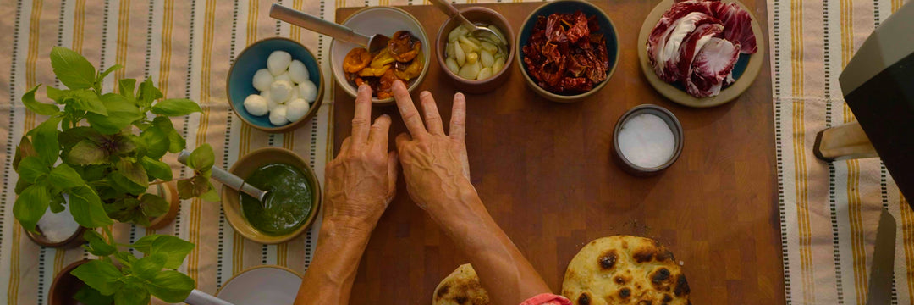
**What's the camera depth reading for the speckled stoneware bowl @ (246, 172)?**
Approximately 939 mm.

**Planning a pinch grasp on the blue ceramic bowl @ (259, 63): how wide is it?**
Approximately 121 mm.

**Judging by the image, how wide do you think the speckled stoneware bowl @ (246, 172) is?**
Approximately 121 mm.

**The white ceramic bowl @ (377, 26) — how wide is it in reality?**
Approximately 117 mm.

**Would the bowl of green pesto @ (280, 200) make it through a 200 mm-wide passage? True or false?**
True.

